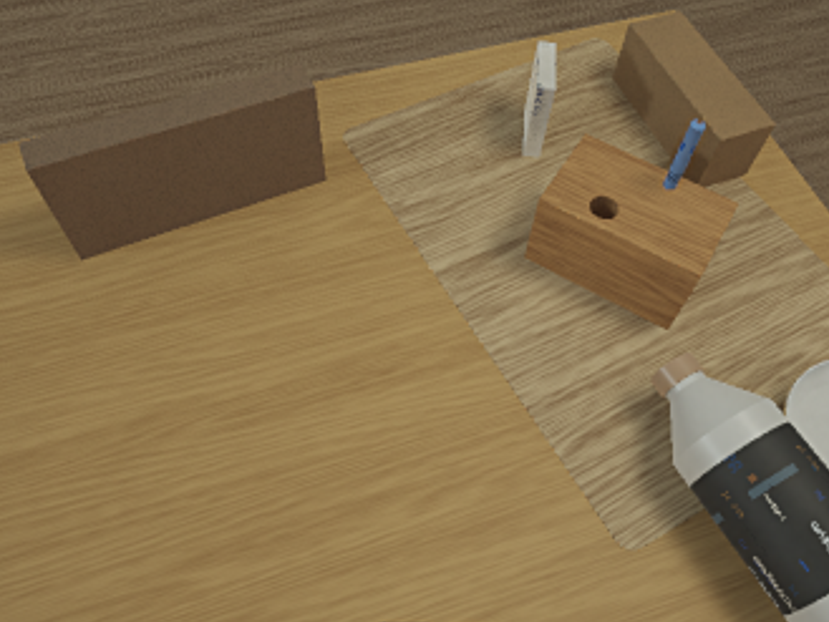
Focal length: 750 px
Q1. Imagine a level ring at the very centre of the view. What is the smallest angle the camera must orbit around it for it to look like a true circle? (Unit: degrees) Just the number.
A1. 32

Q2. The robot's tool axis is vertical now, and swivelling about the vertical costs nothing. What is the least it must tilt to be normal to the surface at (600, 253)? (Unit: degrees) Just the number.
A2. 90

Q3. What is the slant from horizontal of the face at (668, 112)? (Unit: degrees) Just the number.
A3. 90

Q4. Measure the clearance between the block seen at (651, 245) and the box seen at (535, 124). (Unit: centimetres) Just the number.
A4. 4.1

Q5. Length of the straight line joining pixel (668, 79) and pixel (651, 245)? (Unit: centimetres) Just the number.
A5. 17.3

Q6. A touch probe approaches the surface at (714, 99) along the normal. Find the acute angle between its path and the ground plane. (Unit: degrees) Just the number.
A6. 90

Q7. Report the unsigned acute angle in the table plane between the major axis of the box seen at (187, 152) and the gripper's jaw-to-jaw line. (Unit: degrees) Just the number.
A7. 27

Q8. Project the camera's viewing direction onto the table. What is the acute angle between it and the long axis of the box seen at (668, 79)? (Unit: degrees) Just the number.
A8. 23

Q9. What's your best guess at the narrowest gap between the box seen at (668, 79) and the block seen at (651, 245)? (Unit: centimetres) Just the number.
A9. 5.9

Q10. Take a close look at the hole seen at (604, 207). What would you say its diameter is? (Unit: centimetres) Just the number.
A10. 1.9

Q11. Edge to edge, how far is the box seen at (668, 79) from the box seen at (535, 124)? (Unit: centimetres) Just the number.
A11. 7.6

